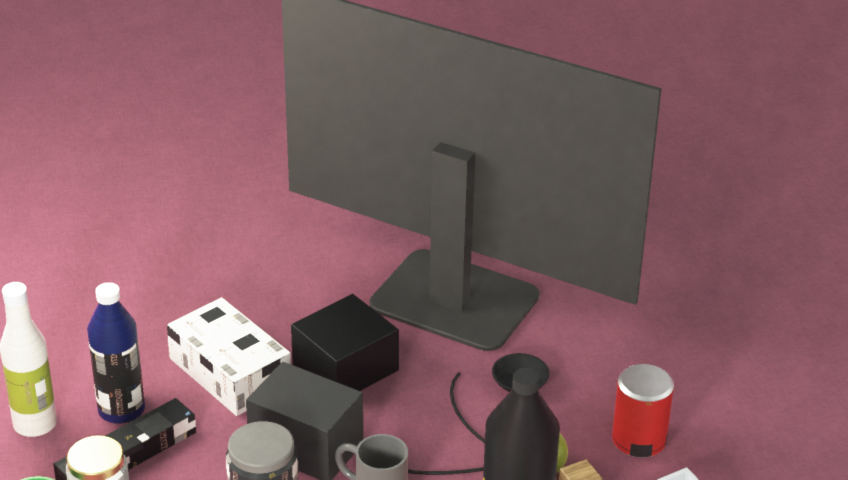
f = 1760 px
dist the monitor seen at (469,161) to the box seen at (224,352)?
[A] 0.16 metres [B] 0.26 metres [C] 0.43 metres [D] 0.10 metres
C
Please estimate how far the can seen at (642,410) lies from point (599,289).
[A] 0.23 metres [B] 0.14 metres
A
Guess how far the monitor seen at (469,161) is from the lens.
[A] 2.45 metres [B] 4.28 metres
A
Out of point (143,341) and the jar seen at (262,453), which one is the farther away?
[A] point (143,341) [B] the jar seen at (262,453)
A
What's the range from the camera to point (278,343)?
[A] 4.89 metres [B] 2.46 metres
B
Find the depth of the can seen at (642,410).
[A] 1.20 metres [B] 2.32 metres
B
